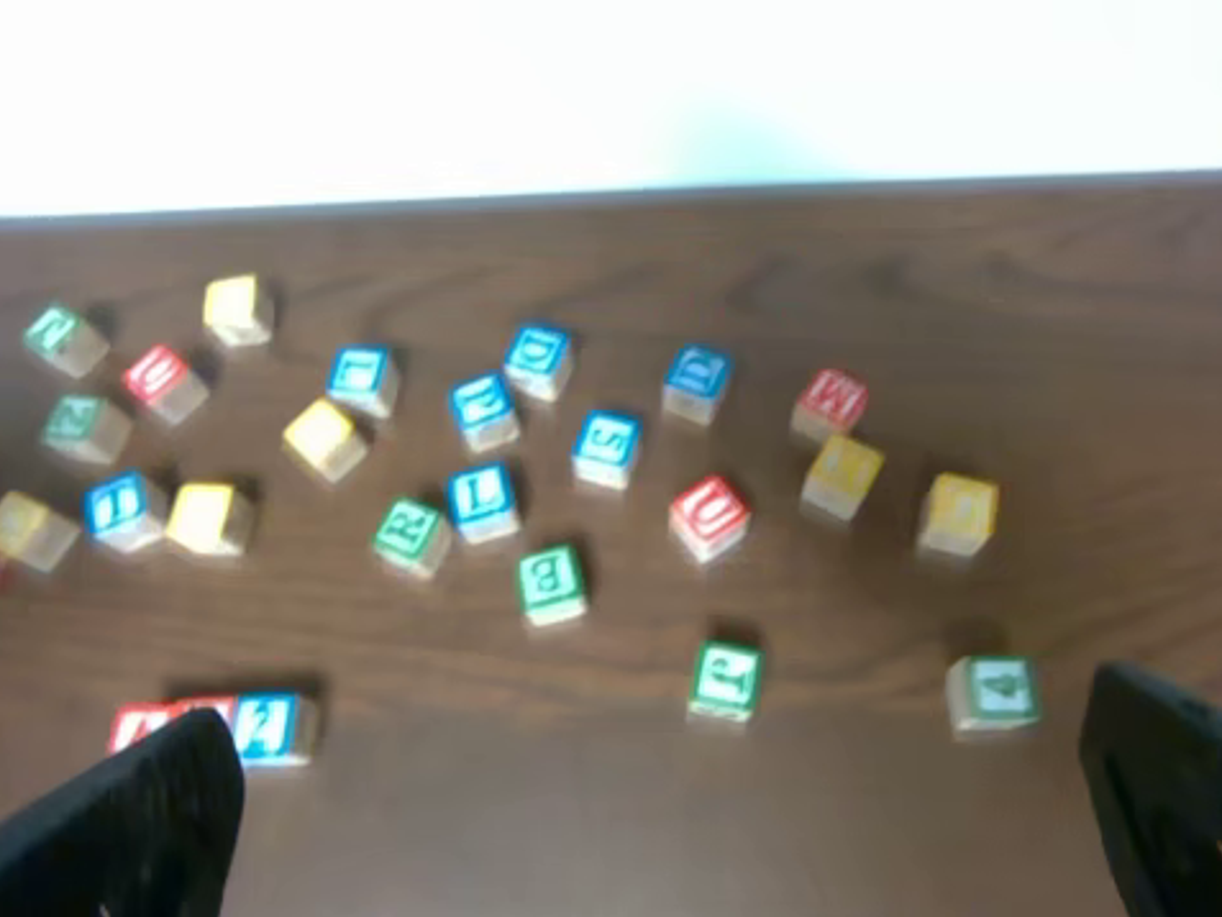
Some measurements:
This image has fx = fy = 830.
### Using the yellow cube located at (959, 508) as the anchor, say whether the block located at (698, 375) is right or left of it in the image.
Left

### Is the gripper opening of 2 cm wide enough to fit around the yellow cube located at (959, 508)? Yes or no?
No

